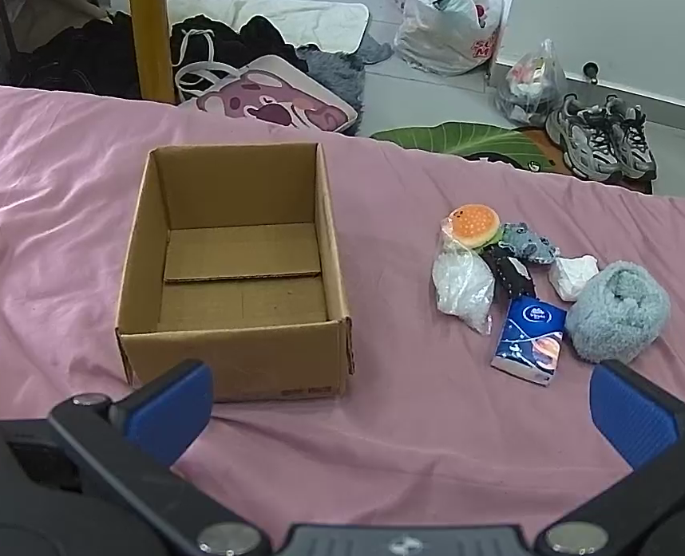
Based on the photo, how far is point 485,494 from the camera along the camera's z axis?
0.363m

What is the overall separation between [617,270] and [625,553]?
42.5 cm

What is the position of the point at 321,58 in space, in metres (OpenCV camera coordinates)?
(-0.060, -0.549, 1.423)

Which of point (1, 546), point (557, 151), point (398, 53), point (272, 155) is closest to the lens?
point (1, 546)

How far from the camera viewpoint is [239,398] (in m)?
0.399

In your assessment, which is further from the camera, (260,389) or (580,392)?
(580,392)

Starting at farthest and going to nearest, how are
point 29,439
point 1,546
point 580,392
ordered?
point 580,392 > point 29,439 > point 1,546

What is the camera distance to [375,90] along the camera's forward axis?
1.376 metres

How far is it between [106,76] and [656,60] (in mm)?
1308

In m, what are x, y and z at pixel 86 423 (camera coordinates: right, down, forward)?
(-0.042, 0.024, 0.088)

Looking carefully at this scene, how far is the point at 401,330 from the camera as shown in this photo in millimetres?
462

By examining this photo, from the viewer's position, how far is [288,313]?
1.522 ft

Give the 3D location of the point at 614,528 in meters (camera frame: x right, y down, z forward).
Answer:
(0.032, 0.031, 0.062)

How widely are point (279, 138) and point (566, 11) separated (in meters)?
1.007

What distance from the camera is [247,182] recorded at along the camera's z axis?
0.484m

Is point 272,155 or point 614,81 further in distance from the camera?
point 614,81

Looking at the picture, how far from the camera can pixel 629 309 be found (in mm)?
412

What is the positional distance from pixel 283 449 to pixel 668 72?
1400 mm

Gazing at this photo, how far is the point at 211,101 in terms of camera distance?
1.138 meters

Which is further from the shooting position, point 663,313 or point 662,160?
point 662,160

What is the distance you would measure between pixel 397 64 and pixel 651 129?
0.697 m

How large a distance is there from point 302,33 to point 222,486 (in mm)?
1379

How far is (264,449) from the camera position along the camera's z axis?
38.9 centimetres
